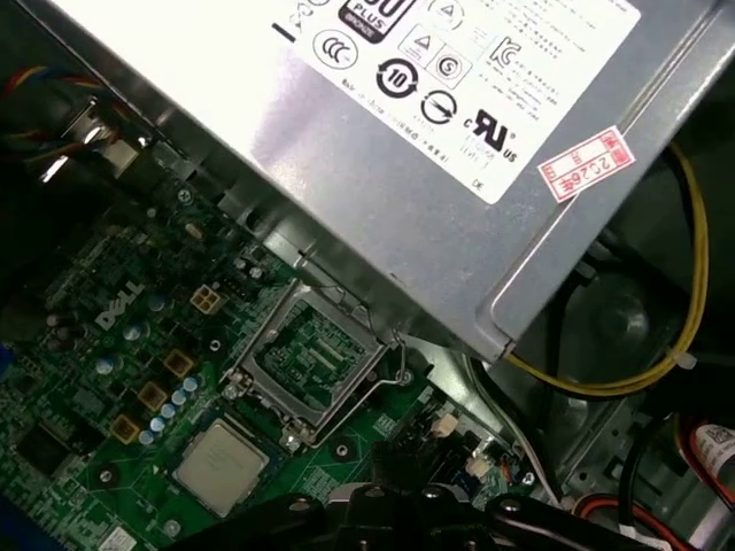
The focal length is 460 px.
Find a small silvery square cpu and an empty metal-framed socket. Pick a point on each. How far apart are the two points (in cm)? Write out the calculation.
Small silvery square cpu: pixel (221, 465), depth ≈ 19.8 cm
Empty metal-framed socket: pixel (308, 359), depth ≈ 20.9 cm
Difference in the image plane ≈ 5.8 cm
Depth difference = 20.9 − 19.8 = 1.1 cm
Straight-line distance = √(difference in the image plane² + depth difference²) = √(5.8² + 1.1²) = 5.9 cm
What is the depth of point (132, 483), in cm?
20.2
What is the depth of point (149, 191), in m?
0.21
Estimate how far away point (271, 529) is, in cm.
8.7
